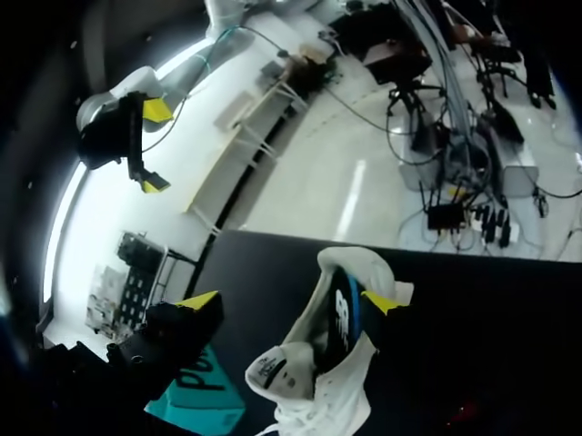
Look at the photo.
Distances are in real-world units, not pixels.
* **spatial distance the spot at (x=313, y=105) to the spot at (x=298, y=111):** 32 centimetres
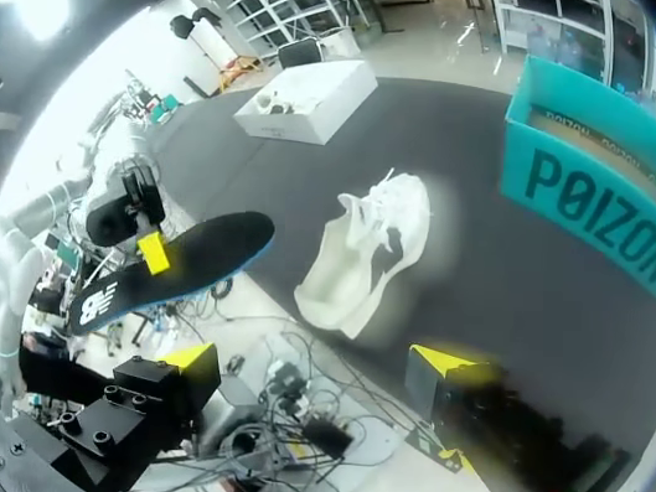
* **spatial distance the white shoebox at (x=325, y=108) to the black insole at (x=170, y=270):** 53 centimetres
